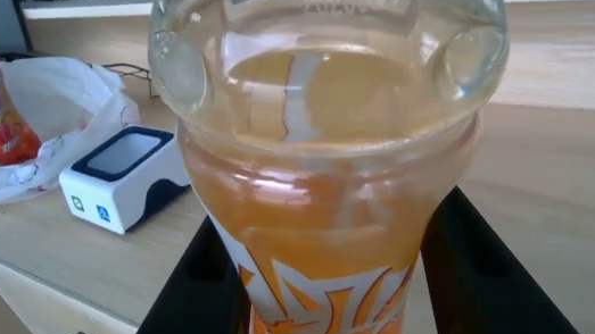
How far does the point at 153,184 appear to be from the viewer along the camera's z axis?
40.0 centimetres

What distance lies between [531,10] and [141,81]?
0.752 meters

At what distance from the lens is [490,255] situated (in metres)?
0.085

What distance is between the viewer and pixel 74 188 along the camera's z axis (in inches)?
15.07

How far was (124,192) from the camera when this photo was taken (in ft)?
1.217

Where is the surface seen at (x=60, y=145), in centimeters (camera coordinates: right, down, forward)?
(-30.2, -2.6, 48.5)

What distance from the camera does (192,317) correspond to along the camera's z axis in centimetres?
7.4

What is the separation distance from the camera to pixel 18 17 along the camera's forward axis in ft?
2.631

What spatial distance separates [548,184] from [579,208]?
0.128 ft

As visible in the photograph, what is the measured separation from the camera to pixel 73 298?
13.23 inches

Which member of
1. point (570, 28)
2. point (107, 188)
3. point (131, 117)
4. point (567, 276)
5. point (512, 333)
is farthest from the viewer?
point (131, 117)

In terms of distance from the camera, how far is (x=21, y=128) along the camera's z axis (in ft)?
1.843

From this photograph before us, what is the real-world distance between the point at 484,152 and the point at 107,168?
1.358 ft

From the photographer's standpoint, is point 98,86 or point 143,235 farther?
point 98,86

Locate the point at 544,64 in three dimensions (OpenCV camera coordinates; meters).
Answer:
(0.318, -0.133, 0.477)

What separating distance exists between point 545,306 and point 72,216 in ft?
1.570

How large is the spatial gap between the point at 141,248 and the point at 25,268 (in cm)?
12.2

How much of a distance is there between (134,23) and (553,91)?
0.786 m

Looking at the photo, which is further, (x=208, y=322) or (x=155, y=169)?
(x=155, y=169)

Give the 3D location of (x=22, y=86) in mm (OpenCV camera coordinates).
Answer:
(-430, -125, 599)

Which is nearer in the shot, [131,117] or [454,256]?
[454,256]

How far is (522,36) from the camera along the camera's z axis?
18.70 inches

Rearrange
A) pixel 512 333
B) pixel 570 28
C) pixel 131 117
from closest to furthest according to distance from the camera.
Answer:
pixel 512 333
pixel 570 28
pixel 131 117
